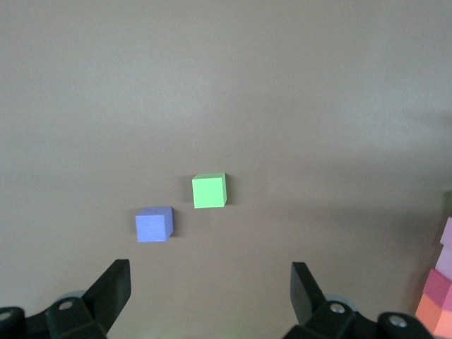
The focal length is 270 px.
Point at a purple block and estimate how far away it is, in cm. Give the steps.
Pixel: (154, 220)
Endpoints: (136, 225), (172, 223)
Size in the image = √((172 − 136)² + (225 − 223)²) = 36 px
Actual size ≈ 7.6 cm
Distance from the camera = focal length × actual size ÷ size in the image = 270 × 7.6 ÷ 36 = 57.0 cm
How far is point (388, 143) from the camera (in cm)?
56.4
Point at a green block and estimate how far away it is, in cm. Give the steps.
Pixel: (209, 186)
Endpoints: (208, 173), (210, 206)
Size in the image = √((210 − 208)² + (206 − 173)²) = 33 px
Actual size ≈ 6.7 cm
Distance from the camera = focal length × actual size ÷ size in the image = 270 × 6.7 ÷ 33 = 54.8 cm
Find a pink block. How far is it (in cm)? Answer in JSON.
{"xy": [438, 286], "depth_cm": 57.7}
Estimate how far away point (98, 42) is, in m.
0.571
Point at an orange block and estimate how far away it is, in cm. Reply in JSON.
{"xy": [435, 318], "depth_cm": 57.4}
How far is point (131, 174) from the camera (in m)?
0.615
